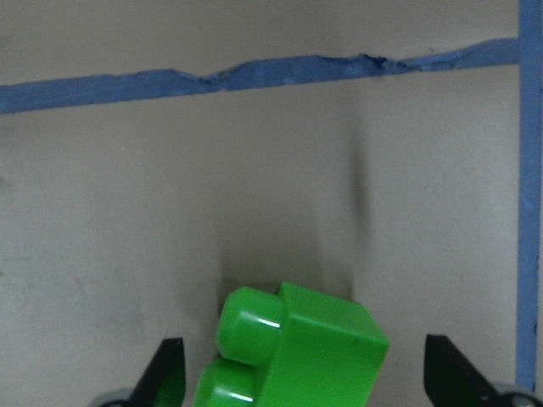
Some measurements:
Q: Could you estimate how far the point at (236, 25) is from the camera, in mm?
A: 146 mm
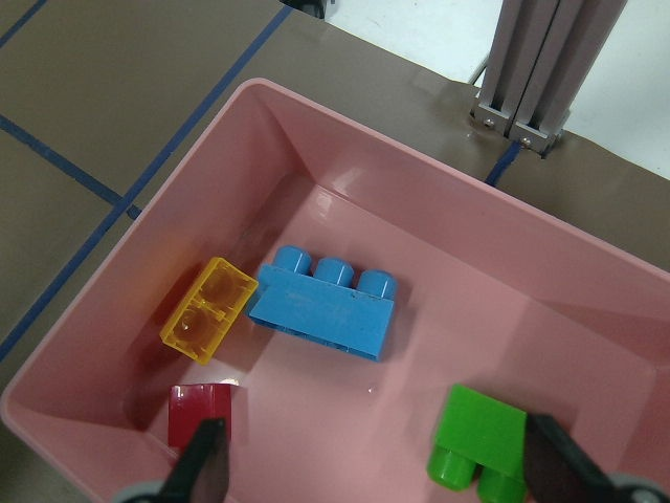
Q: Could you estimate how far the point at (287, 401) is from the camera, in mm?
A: 337 mm
